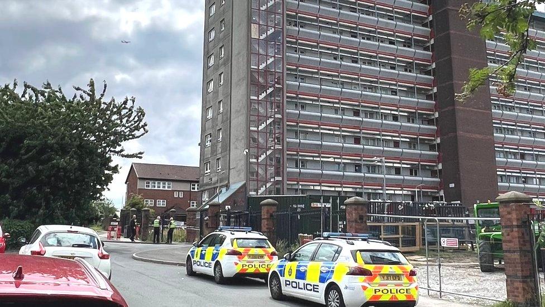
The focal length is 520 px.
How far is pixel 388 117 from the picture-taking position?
170 ft

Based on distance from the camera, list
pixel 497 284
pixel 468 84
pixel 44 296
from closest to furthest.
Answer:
pixel 44 296 → pixel 468 84 → pixel 497 284

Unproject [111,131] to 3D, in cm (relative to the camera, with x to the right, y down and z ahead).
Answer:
(-847, -115, 2722)

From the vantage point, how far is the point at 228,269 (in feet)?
45.3

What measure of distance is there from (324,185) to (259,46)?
13.8 meters

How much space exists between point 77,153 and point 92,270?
2397 cm

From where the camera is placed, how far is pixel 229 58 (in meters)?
48.6

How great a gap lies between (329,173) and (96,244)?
35.5 m

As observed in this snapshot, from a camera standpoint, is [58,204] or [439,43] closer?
[58,204]

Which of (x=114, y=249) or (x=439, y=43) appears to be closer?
(x=114, y=249)

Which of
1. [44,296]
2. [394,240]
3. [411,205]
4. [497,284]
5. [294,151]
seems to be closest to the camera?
[44,296]

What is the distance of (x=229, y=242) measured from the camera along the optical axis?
14.2 metres

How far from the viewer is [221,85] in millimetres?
49656

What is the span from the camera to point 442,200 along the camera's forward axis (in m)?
50.6

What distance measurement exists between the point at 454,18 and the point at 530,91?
528 inches

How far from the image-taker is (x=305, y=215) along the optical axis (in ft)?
67.0

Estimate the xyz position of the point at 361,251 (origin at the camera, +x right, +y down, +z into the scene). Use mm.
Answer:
(1722, 1889, 9977)

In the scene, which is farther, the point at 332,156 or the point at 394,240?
the point at 332,156

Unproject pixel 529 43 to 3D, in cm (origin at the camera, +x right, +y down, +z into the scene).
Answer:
(355, -152, 714)

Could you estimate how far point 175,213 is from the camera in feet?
207

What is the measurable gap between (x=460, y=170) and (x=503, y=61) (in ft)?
53.3

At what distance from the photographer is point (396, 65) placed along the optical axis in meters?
53.0

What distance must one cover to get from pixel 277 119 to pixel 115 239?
55.1ft
